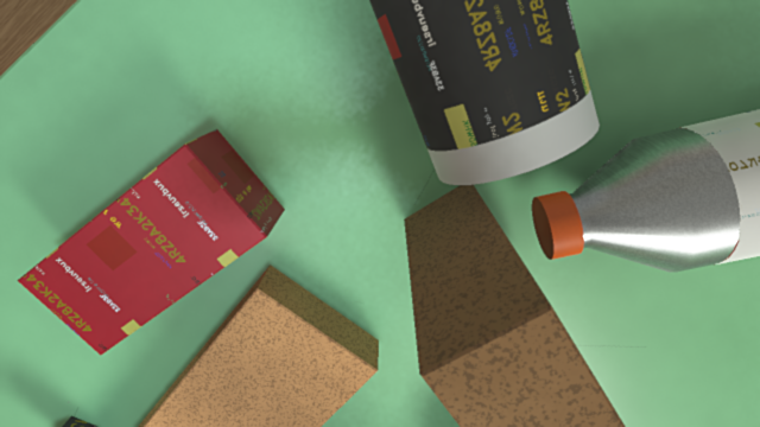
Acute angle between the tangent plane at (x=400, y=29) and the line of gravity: 35 degrees
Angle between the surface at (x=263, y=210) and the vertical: 0 degrees
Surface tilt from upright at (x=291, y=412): 90 degrees
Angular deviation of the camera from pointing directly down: 20 degrees
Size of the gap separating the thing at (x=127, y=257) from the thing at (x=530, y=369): 0.064 m
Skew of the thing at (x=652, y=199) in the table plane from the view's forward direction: 74 degrees
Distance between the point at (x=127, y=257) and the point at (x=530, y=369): 0.181 m
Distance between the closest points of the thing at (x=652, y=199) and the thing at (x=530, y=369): 0.011 m
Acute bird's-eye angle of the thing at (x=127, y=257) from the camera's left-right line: 36 degrees
